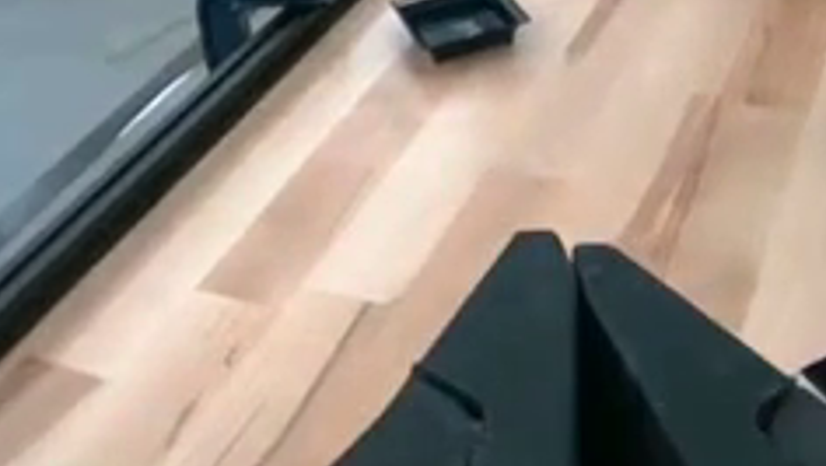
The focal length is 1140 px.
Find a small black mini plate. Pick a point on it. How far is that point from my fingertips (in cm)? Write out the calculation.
Where the fingertips would meet: pixel (583, 289), depth ≈ 11.0 cm
Small black mini plate: pixel (463, 15), depth ≈ 62.5 cm
Ahead = object depth − fingertip depth = 62.5 − 11.0 = 51.5 cm
Right of the fingertips ≈ -1.8 cm
Down from the fingertips ≈ -6.0 cm
Total distance = √(ahead² + right² + down²) = √(51.5² + (-1.8)² + (-6.0)²) = 51.9 cm
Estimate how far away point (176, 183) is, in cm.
53.7
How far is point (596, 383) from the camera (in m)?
0.09
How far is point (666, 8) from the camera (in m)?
0.63
